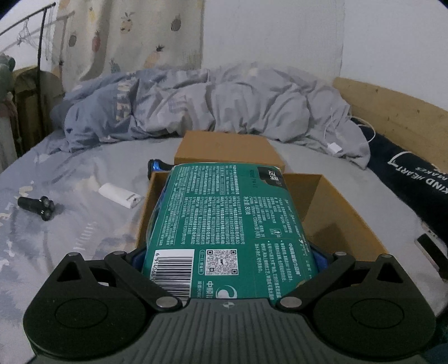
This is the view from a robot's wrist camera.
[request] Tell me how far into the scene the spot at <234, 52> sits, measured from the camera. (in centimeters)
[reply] 110.1 cm.
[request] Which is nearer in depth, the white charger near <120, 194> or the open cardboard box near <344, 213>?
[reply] The open cardboard box.
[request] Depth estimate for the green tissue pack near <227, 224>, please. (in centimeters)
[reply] 11.6 cm.
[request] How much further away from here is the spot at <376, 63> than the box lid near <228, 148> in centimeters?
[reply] 29.8 cm.
